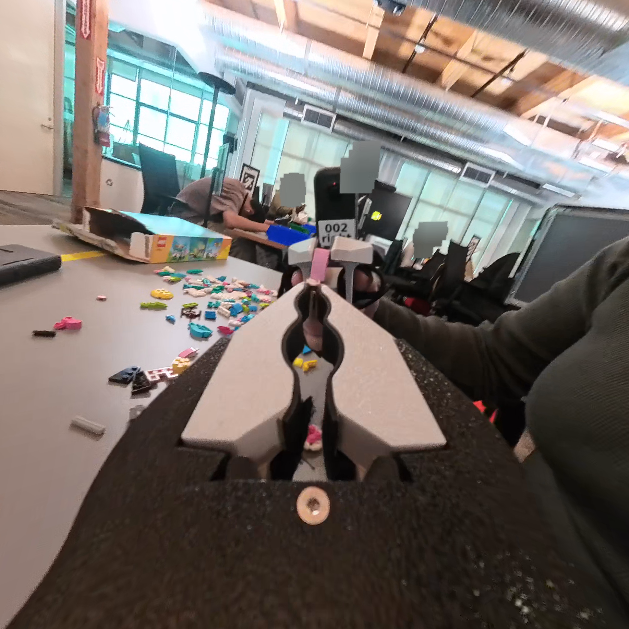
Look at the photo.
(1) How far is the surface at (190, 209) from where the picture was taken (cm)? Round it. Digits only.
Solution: 207
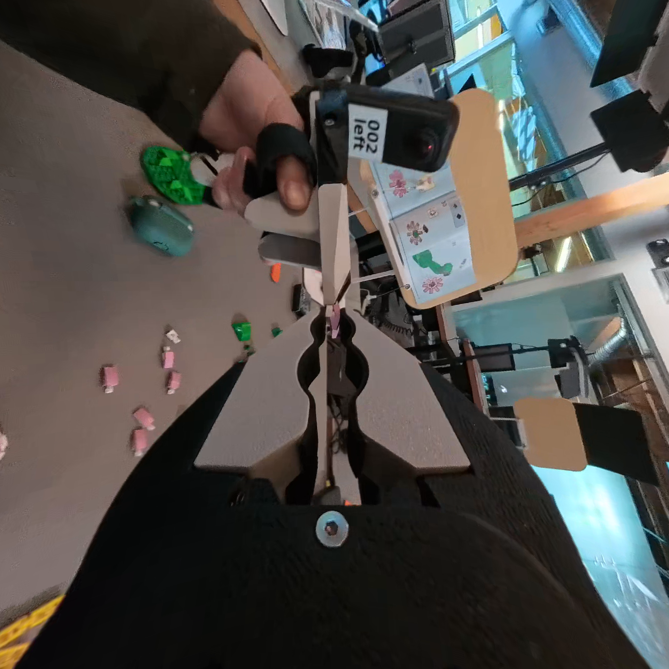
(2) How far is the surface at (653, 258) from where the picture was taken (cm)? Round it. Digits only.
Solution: 296
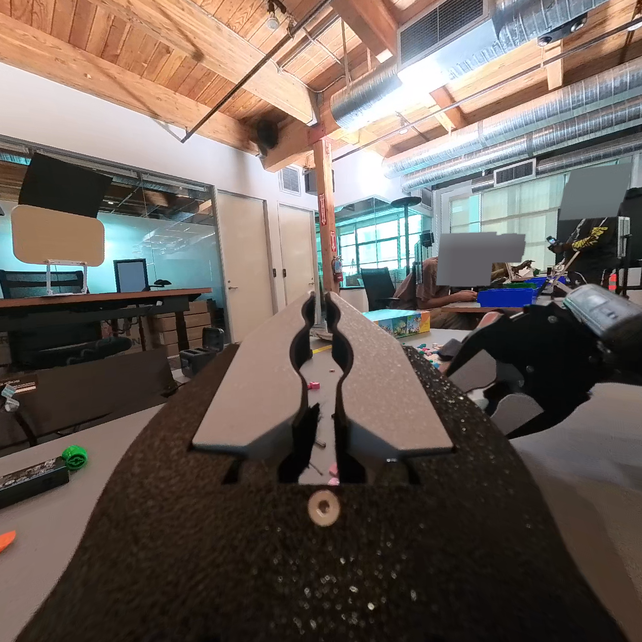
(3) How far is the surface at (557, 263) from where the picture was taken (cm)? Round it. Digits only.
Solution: 336
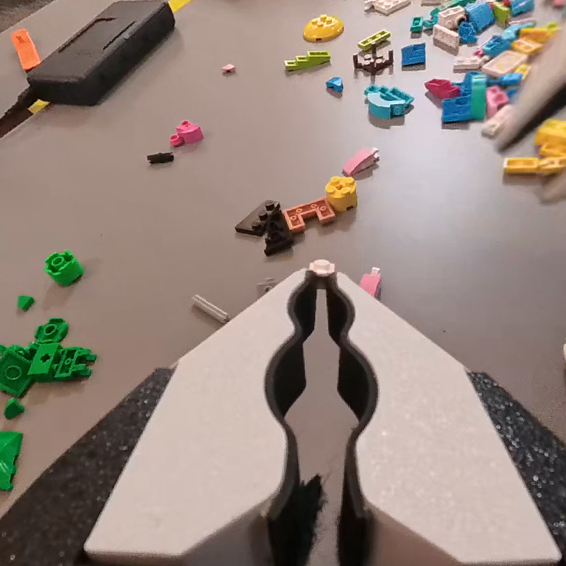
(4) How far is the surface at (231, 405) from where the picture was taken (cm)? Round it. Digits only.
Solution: 9
